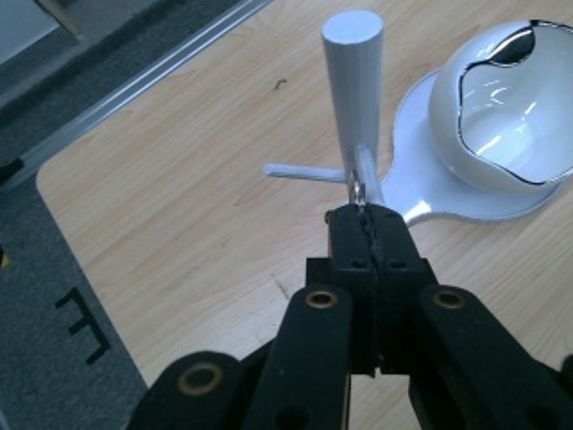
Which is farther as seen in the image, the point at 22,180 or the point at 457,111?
the point at 22,180

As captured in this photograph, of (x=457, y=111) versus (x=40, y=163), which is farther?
(x=40, y=163)

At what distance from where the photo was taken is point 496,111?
35.1 cm

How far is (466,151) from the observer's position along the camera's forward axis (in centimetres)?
27.5

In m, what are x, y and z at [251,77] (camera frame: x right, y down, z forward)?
(-0.038, -0.152, 0.435)

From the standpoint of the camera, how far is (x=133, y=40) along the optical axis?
49.08 inches

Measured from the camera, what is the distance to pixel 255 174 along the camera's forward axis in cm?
40.1

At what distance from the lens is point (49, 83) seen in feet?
4.094

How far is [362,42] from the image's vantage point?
0.125 m

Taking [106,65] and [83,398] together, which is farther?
[106,65]

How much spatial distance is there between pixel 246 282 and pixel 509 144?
0.918 feet

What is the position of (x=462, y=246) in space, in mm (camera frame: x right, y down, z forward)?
(161, 29, 342)

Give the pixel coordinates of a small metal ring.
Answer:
(360, 187)

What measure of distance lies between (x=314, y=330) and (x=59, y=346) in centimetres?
119.0

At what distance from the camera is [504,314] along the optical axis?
1.045 feet

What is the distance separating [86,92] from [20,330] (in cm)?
69.3

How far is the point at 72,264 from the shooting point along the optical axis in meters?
1.106

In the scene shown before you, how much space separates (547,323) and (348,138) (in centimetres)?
27.0
